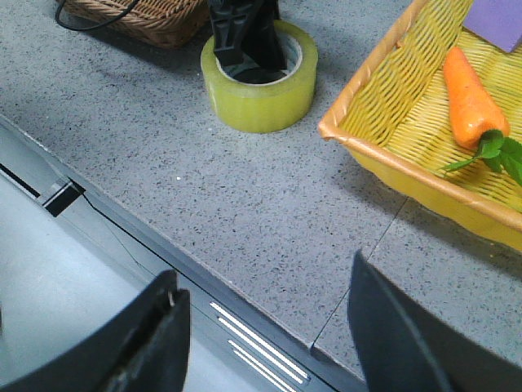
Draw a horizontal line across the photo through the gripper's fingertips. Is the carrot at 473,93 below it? No.
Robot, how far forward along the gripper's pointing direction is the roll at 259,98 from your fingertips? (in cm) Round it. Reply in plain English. The approach-axis offset between the TCP and the roll at 259,98 is 26 centimeters.
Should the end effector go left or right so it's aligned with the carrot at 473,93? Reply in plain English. To line up with the carrot at 473,93, the gripper must shift right.
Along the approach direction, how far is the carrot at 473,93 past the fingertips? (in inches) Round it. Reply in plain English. The along-axis distance from the fingertips to the carrot at 473,93 works out to 10 inches.
